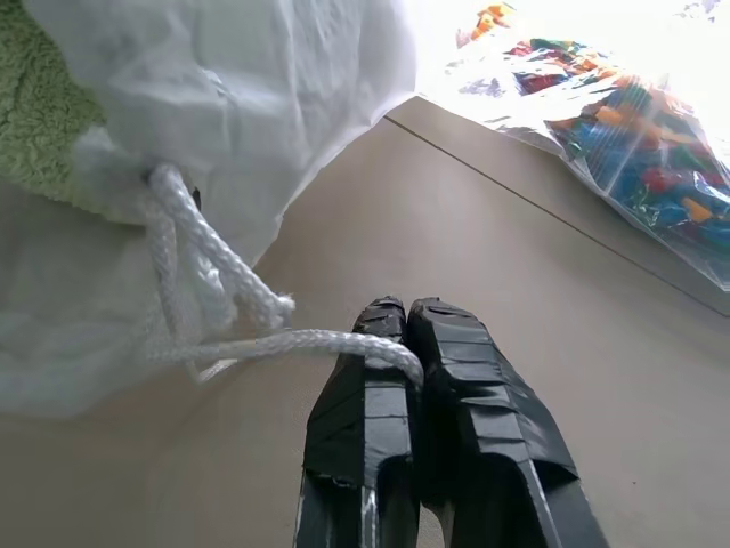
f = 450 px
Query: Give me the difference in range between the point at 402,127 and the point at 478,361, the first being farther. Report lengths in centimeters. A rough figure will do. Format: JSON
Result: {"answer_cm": 18}
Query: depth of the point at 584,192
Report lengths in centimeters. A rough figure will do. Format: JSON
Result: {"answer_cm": 24}
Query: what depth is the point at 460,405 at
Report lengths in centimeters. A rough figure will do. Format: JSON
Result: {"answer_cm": 6}
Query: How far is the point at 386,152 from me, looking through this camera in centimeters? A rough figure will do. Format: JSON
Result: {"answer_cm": 23}
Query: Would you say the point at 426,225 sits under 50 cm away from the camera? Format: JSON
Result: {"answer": true}
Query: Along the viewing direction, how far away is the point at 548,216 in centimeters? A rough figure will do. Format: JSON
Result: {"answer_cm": 23}
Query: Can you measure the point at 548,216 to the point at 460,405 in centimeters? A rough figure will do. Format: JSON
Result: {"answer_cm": 19}
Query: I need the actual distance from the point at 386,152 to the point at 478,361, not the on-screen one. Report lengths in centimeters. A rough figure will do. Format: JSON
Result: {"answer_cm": 18}
